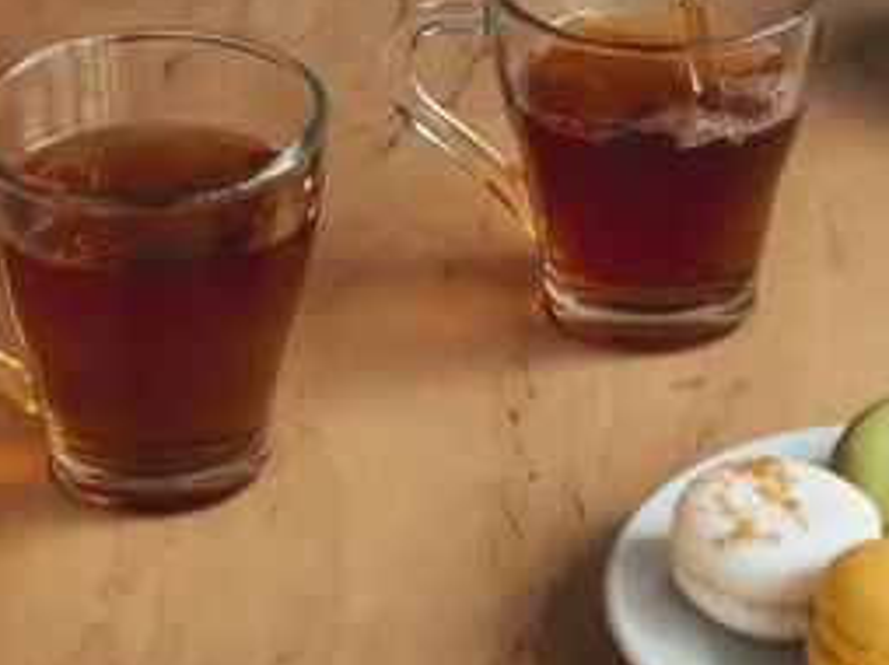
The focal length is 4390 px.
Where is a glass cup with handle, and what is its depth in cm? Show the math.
Pixel: (131, 253)
Endpoints: (120, 505), (148, 33)
Size in pixels = sqrt((148 - 120)^2 + (505 - 33)^2) = 473 px
Physical size ≈ 11.1 cm
Depth = focal length * physical size / size in pixels = 4390 * 11.1 / 473 = 103.0 cm
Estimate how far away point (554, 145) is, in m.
1.082
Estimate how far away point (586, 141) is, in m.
1.075
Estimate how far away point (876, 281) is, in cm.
113.4
